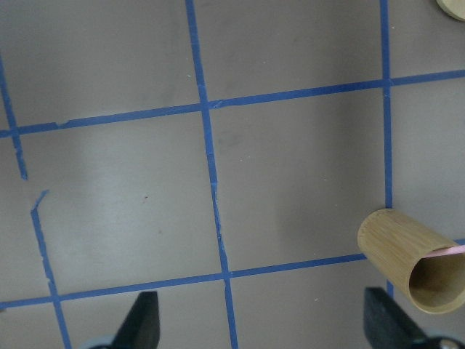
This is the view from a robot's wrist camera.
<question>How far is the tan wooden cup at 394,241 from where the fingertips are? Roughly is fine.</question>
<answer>12 inches</answer>
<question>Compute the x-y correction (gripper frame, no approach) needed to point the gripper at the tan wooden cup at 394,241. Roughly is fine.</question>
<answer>right by 7 inches; down by 2 inches</answer>
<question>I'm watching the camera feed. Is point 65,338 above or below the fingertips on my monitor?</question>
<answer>below</answer>
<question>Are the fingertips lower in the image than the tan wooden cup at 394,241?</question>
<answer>yes</answer>
